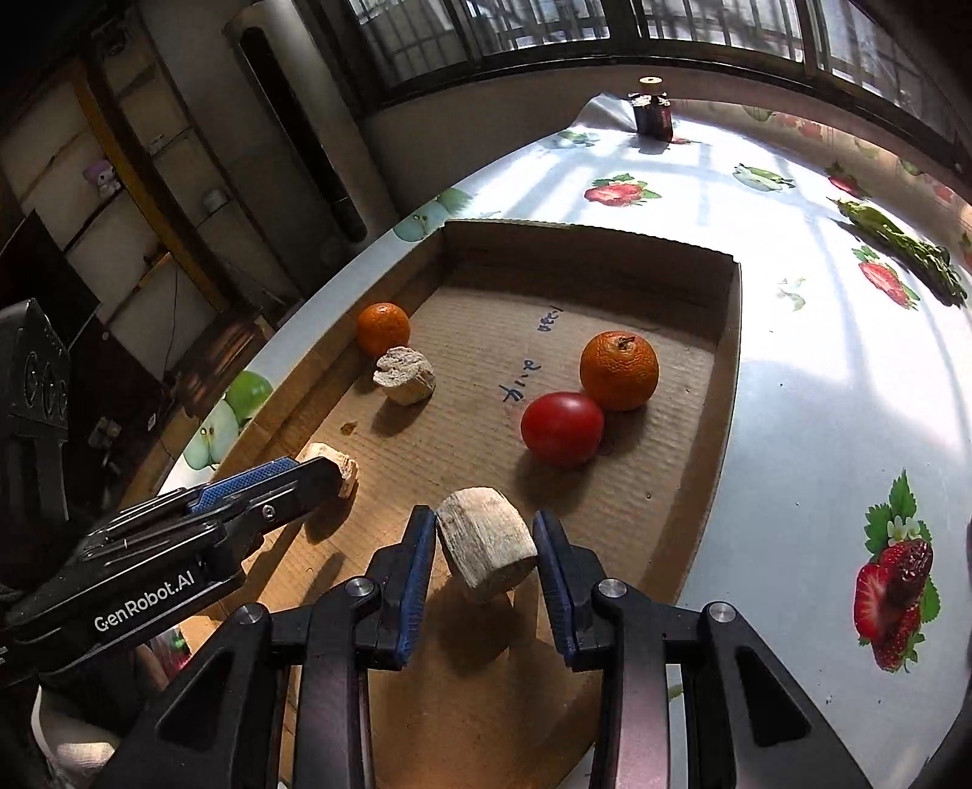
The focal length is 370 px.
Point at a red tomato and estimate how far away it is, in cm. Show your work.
Location: (562, 425)
Endpoints: (520, 430), (602, 430)
Size in pixels = 602 - 520 = 82 px
Physical size ≈ 3.2 cm
Depth = focal length * physical size / size in pixels = 370 * 3.2 / 82 = 14.4 cm
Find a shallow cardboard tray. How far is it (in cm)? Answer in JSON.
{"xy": [484, 707], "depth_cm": 10.4}
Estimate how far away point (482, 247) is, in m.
0.239
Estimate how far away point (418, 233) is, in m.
0.292
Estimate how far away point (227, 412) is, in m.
0.229
